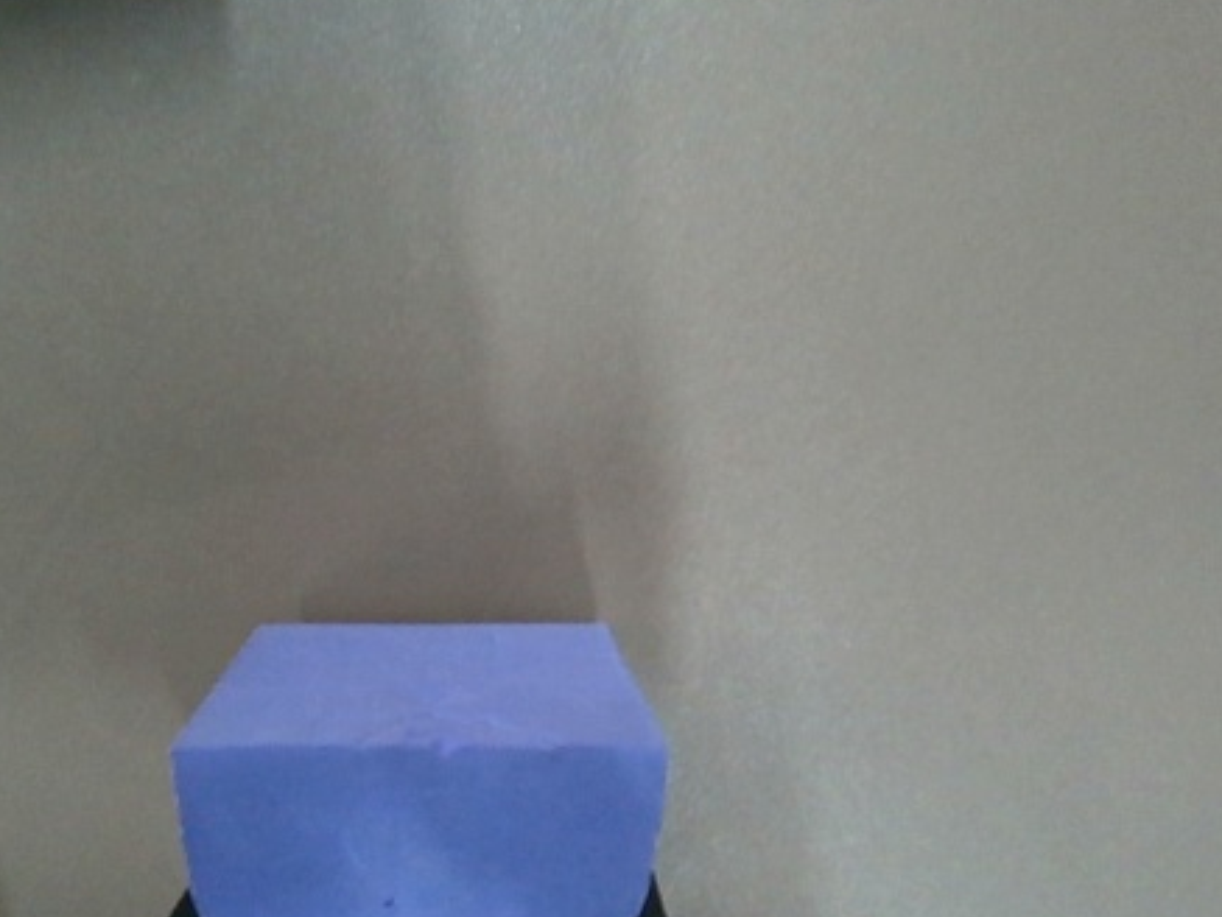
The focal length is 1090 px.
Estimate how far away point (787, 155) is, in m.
0.178
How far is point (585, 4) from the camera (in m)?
0.174
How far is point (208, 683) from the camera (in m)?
0.193
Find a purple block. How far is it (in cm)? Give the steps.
Pixel: (423, 803)
Opposite edges: (198, 909), (637, 905)
Apparent span = √((637 - 198)² + (909 - 905)²) = 439 px
Actual span ≈ 5.3 cm
Distance = focal length × actual span / apparent span = 1090 × 5.3 / 439 = 13.2 cm
